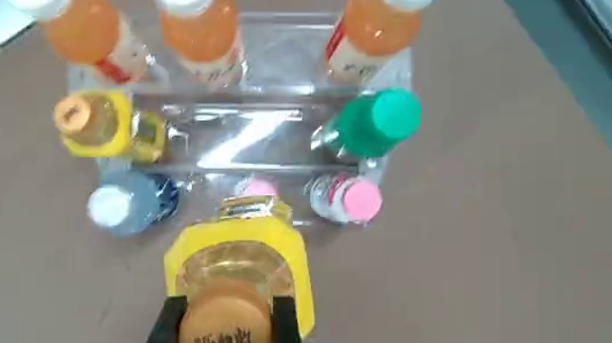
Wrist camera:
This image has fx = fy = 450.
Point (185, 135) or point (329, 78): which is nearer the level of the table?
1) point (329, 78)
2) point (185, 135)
2

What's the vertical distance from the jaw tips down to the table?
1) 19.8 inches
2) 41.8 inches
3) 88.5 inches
1

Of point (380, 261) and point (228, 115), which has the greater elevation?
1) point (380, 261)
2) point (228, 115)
2

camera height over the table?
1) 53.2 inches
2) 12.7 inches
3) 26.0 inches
3

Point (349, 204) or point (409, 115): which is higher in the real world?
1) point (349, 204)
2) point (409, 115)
2

